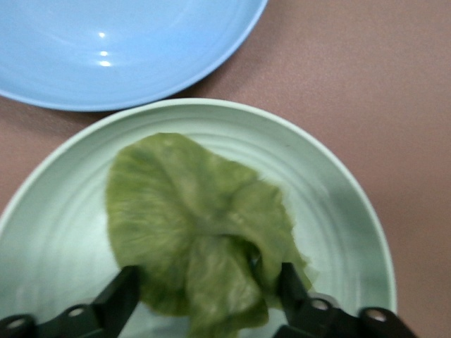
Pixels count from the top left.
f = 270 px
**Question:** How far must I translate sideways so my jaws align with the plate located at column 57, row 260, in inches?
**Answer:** left 3.2 inches

